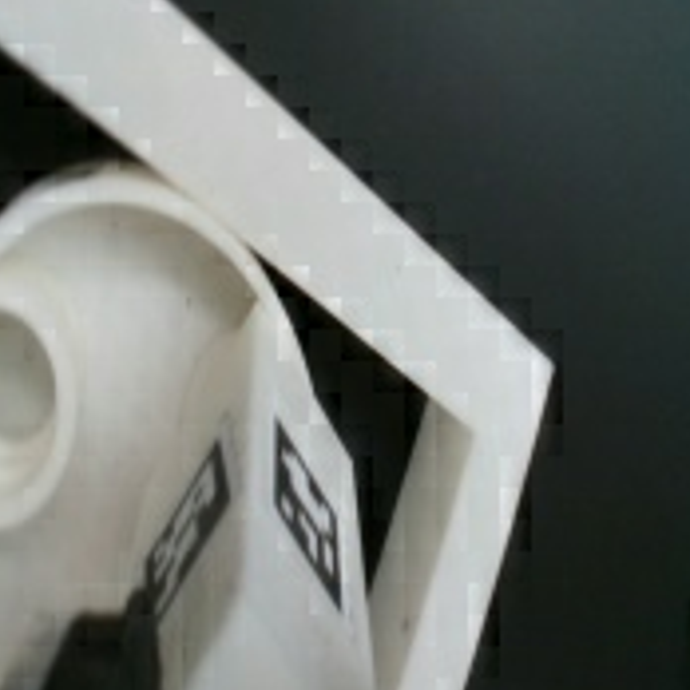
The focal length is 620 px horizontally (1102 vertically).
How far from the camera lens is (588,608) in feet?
0.78

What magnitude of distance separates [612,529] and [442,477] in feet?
0.29

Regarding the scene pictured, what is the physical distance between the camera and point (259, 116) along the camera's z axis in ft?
0.48

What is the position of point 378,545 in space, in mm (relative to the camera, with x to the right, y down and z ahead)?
(11, 37, 206)

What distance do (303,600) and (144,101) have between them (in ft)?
0.24

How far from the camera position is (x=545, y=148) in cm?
20.4

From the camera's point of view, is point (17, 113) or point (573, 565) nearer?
point (17, 113)

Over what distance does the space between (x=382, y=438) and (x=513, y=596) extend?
0.212 ft

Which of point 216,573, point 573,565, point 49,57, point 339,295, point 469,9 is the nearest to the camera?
point 216,573

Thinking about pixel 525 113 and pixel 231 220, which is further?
pixel 525 113

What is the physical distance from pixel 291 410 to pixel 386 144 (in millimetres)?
67

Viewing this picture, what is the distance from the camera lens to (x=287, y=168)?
0.490 feet

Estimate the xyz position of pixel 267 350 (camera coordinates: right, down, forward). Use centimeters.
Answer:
(-1.7, 0.1, 14.3)

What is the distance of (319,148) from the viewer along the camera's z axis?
15.1 centimetres

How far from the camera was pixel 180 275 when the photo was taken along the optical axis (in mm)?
165

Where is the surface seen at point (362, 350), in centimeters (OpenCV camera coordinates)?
(0.6, 0.1, 19.4)

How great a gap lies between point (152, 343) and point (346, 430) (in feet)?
0.20

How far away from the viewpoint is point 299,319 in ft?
0.62

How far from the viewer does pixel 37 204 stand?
0.14m

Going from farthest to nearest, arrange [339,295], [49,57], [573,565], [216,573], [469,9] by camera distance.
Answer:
1. [573,565]
2. [469,9]
3. [339,295]
4. [49,57]
5. [216,573]

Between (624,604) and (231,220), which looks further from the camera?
(624,604)

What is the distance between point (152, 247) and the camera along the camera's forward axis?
0.531ft

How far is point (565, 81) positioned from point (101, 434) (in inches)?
6.05
